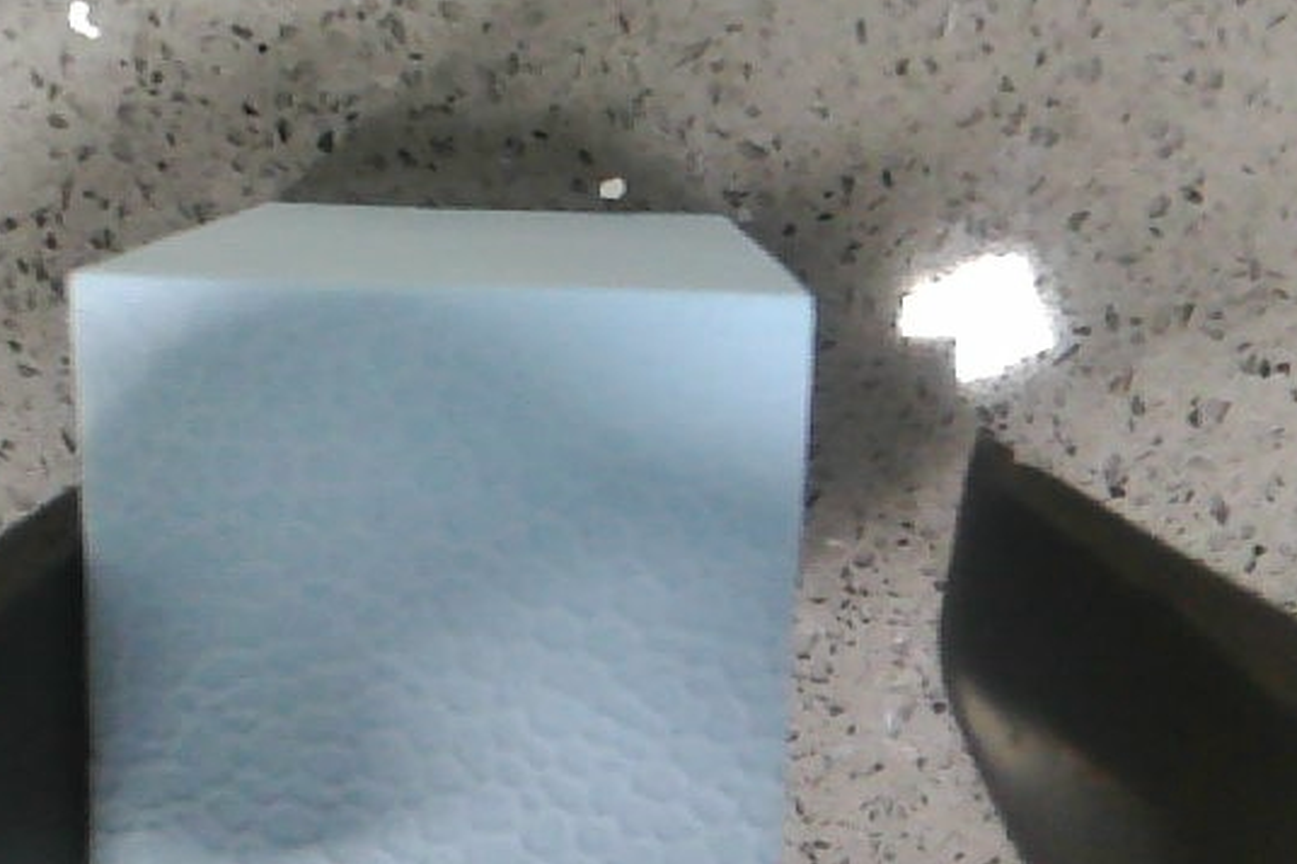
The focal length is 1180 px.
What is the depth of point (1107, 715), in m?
0.083
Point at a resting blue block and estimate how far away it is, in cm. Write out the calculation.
Pixel: (444, 477)
Opposite edges: (88, 556), (797, 556)
Span in the image = 797 - 88 = 709 px
Real span ~ 5.8 cm
Distance = focal length * real span / span in the image = 1180 * 5.8 / 709 = 9.7 cm
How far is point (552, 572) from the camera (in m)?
0.097
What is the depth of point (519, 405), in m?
0.096
